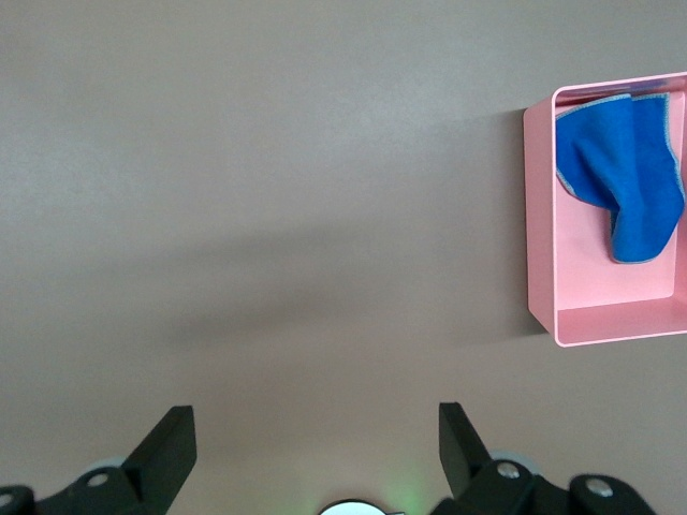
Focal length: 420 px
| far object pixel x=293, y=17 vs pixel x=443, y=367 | Pixel x=443, y=367. |
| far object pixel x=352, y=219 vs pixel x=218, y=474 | Pixel x=218, y=474. |
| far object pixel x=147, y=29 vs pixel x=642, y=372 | Pixel x=642, y=372. |
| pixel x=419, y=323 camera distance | 63.8 centimeters. |
